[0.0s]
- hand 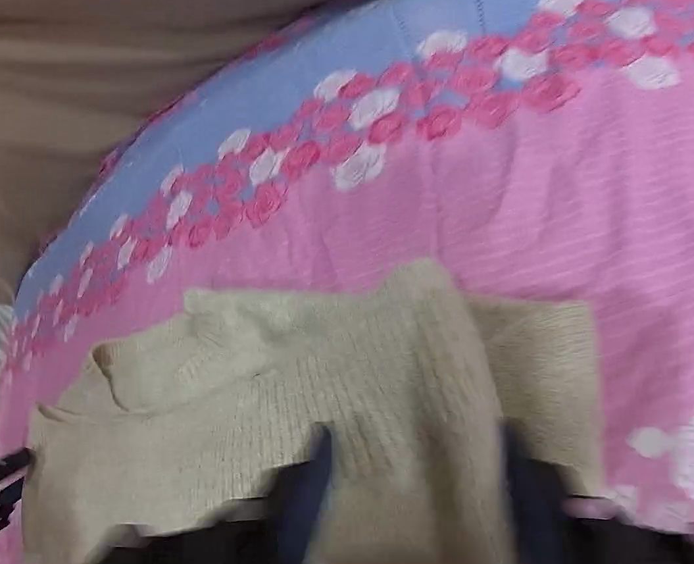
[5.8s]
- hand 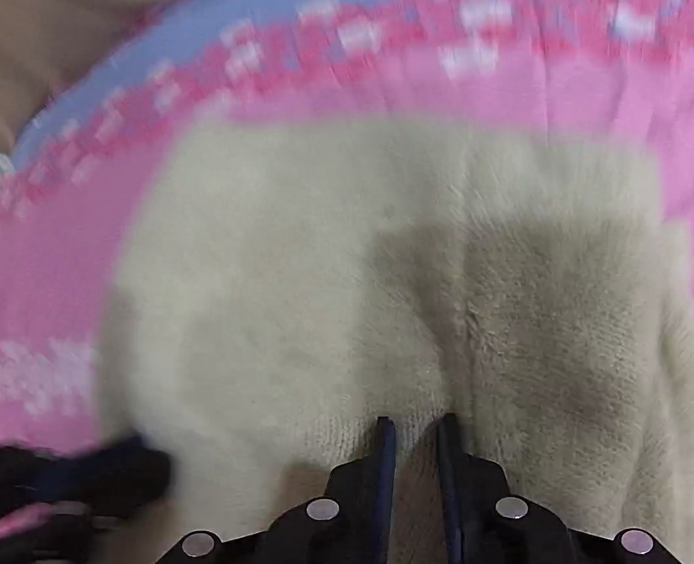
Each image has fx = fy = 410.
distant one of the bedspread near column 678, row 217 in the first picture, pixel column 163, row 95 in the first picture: pixel column 163, row 95 in the first picture
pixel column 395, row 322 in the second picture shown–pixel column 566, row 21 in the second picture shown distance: 25.6 centimetres
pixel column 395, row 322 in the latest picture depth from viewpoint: 13.8 centimetres
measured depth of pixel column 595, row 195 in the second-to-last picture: 16.3 centimetres
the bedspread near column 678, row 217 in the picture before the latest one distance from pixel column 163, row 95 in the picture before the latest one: 67.5 centimetres
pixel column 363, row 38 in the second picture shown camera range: 27.7 centimetres
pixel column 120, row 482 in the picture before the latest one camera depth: 24.2 centimetres
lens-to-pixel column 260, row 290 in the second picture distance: 16.4 centimetres
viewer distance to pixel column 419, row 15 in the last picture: 26.6 centimetres
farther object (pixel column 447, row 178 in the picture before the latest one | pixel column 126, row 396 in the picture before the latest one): pixel column 126, row 396 in the picture before the latest one
